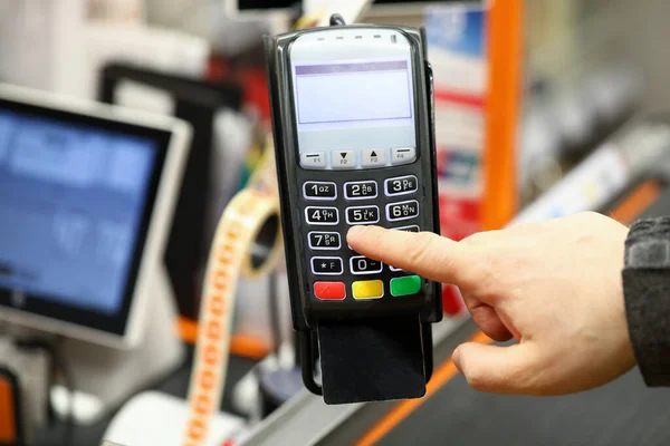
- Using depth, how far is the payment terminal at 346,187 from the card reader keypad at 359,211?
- About 1.4 cm, straight-line.
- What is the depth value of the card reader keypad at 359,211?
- 66.1 cm, roughly.
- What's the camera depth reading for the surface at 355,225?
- That's 65.9 cm.
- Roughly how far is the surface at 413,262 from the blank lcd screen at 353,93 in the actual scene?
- Somewhere around 9.8 cm.
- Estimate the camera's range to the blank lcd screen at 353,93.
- Around 66.9 cm.
